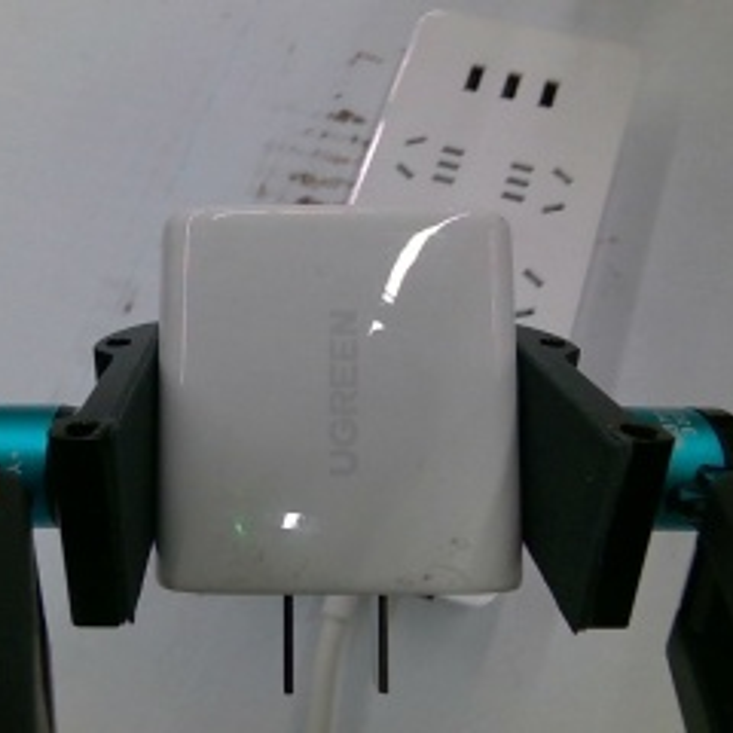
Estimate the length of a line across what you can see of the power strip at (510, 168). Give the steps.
Actual size ≈ 8.4 cm
Edge pixels: (378, 134), (606, 194)
Apparent size = √((606 - 378)² + (194 - 134)²) = 236 px
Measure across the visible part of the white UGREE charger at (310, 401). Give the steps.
Actual size ≈ 4.7 cm
Edge pixels: (163, 401), (514, 401)
Apparent size = 514 - 163 = 351 px
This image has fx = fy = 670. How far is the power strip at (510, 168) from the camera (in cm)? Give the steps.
Depth = focal length × actual size / apparent size = 670 × 8.4 / 236 = 23.8 cm
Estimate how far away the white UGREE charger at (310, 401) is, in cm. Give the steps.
Depth = focal length × actual size / apparent size = 670 × 4.7 / 351 = 9.0 cm
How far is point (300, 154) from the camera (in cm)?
28.6
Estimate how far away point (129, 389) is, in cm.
8.4
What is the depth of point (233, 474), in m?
0.088
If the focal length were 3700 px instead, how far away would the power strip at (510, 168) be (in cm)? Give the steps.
Depth = focal length × actual size / apparent size = 3700 × 8.4 / 236 = 131.7 cm
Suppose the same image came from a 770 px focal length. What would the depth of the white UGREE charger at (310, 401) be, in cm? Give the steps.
Depth = focal length × actual size / apparent size = 770 × 4.7 / 351 = 10.3 cm
